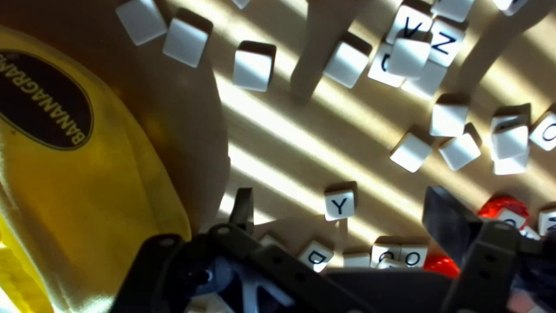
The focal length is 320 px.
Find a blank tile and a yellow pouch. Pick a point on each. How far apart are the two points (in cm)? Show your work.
Blank tile: pixel (412, 151), depth ≈ 18.9 cm
Yellow pouch: pixel (89, 200), depth ≈ 14.8 cm
Gap in the image plane ≈ 16.8 cm
Depth gap = 18.9 − 14.8 = 4.1 cm
Distance = √(gap in the image plane² + depth gap²) = √(16.8² + 4.1²) = 17.3 cm
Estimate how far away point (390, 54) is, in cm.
16.5
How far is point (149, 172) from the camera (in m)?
0.17
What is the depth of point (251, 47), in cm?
16.7
